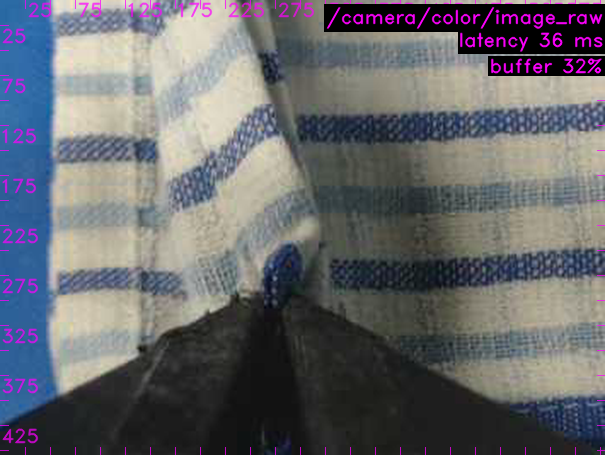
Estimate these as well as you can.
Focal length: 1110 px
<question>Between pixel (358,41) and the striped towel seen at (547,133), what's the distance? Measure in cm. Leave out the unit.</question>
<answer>4</answer>
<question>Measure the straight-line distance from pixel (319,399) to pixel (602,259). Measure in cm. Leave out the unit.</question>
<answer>11</answer>
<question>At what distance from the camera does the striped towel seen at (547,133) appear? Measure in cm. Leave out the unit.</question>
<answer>21</answer>
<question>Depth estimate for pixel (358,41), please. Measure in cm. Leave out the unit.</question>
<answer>21</answer>
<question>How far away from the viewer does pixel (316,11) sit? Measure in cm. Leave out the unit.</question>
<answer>21</answer>
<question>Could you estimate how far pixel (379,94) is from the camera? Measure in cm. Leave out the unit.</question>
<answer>21</answer>
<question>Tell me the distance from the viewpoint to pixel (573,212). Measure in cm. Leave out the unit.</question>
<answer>21</answer>
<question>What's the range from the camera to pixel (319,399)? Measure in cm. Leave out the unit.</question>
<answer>11</answer>
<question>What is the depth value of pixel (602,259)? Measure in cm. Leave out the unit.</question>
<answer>20</answer>
